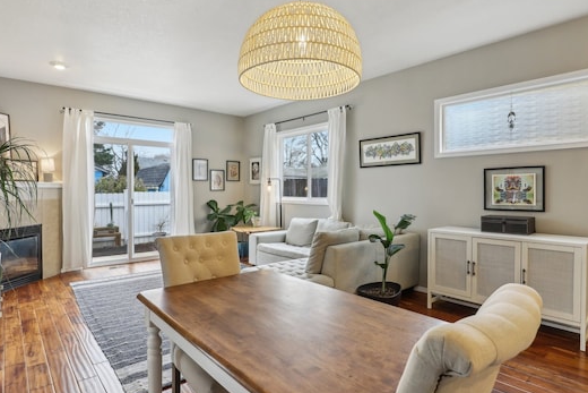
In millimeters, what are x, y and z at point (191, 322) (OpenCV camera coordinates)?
(-392, 479, 1320)

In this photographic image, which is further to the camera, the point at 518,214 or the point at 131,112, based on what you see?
the point at 131,112

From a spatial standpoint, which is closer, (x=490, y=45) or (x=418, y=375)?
(x=418, y=375)

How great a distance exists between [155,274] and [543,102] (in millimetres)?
4852

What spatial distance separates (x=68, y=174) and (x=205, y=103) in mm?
2331

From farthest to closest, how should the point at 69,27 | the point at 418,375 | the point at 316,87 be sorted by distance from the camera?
the point at 69,27 > the point at 316,87 > the point at 418,375

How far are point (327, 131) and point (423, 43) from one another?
1.99 metres

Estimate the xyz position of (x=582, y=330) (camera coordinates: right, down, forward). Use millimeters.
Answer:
(2148, 992, 2592)

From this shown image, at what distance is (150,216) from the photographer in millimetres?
5788

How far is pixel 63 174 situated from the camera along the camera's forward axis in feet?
15.8

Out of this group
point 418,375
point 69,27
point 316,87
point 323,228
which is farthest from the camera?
point 323,228

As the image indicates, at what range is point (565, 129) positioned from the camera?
10.0 feet

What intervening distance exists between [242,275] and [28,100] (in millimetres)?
4560

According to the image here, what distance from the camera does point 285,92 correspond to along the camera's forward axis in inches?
79.1

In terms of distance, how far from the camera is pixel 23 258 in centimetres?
434

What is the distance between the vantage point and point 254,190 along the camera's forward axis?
6611mm

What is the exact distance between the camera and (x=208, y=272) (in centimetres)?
207

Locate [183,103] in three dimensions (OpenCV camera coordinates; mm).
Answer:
(-1885, -1584, 5858)

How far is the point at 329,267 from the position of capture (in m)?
3.09

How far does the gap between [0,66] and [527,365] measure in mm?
5975

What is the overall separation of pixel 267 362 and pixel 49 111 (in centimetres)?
532

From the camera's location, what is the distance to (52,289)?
4132 millimetres

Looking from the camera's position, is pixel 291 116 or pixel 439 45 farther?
pixel 291 116
